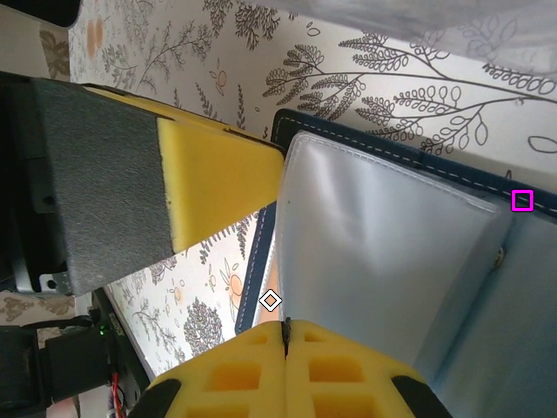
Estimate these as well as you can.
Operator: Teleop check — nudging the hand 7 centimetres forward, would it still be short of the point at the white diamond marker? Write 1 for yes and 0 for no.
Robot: 0
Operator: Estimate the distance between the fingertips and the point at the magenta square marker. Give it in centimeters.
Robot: About 6.6 centimetres from the point at the magenta square marker.
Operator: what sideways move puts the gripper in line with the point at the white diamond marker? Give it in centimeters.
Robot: It's 0.5 centimetres to the left.
